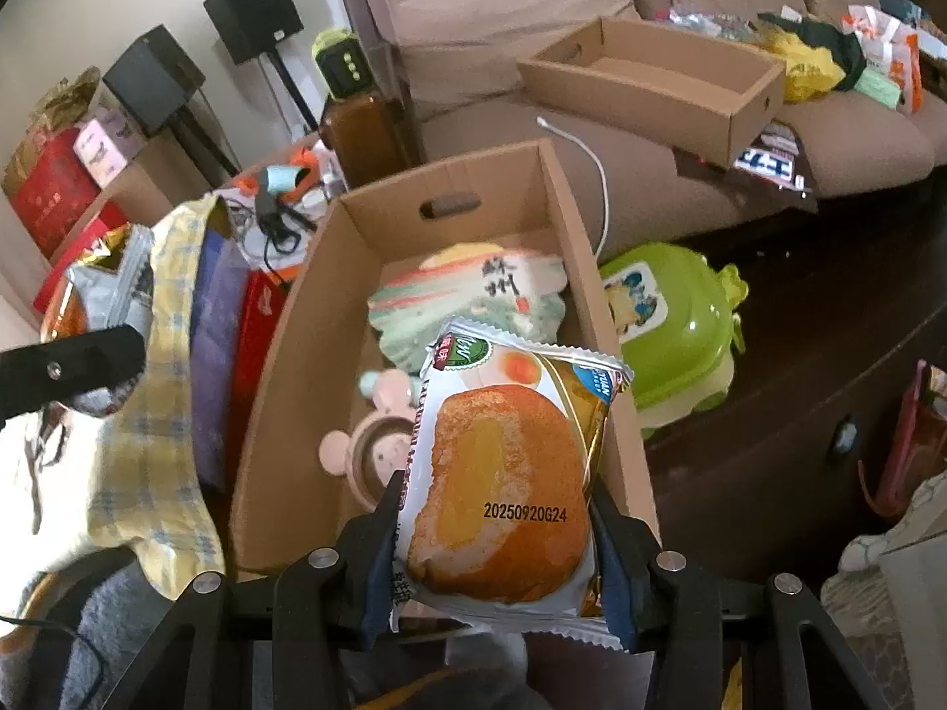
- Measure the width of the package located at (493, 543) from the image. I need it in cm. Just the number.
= 5
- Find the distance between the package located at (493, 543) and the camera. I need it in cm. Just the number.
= 9
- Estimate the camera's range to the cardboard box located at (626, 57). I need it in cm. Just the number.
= 57
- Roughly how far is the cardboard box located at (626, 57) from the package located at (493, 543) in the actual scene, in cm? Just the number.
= 83
